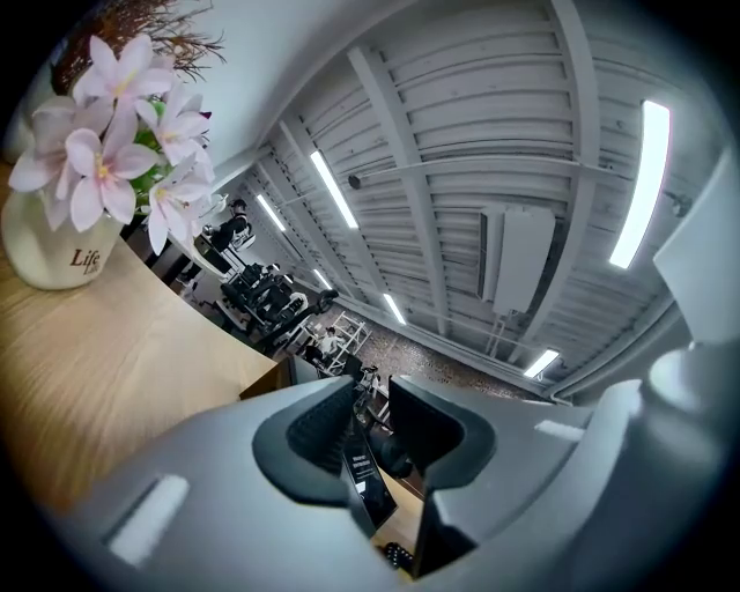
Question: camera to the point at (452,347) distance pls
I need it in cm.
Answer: 410.4 cm

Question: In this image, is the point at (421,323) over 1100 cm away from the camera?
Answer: Nope

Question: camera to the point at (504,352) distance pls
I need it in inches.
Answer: 128.0 in

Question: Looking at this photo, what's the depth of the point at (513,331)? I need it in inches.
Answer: 109.0 in

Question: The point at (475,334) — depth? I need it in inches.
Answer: 142.6 in

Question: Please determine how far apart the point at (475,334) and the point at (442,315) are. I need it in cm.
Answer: 101.4 cm

